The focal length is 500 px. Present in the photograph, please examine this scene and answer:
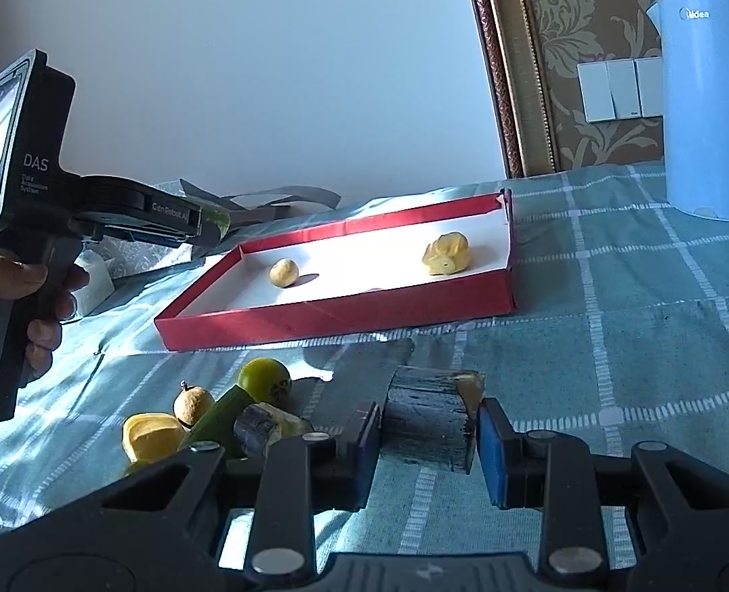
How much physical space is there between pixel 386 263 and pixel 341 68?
489mm

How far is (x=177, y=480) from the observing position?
8.0 cm

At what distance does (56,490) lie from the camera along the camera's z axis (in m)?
0.290

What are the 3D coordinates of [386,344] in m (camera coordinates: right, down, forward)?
(0.015, 0.034, 0.359)

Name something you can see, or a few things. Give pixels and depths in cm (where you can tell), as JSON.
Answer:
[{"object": "dark sugarcane chunk", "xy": [429, 427], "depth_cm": 12.6}, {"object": "brown longan", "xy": [194, 403]}, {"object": "small round yellow fruit", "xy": [284, 272], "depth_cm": 49.2}, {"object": "yellow-green round fruit", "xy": [265, 377], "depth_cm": 31.2}, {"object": "tray", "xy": [338, 318], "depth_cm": 37.8}]

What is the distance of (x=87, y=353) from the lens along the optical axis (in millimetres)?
506

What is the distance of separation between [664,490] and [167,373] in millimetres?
411

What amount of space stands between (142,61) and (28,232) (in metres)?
0.875

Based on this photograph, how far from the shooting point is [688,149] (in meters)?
0.399

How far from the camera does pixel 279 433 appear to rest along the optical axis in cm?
25.1

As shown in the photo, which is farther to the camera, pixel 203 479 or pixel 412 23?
pixel 412 23

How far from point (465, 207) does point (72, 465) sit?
432 millimetres

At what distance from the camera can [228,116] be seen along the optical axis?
90.9cm

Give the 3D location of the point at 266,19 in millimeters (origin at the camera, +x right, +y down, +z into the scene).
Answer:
(-189, -494, 807)

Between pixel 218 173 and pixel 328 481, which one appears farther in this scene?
pixel 218 173

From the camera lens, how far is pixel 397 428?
0.128 metres

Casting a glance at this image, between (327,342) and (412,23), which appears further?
(412,23)

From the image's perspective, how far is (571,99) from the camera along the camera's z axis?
0.655m
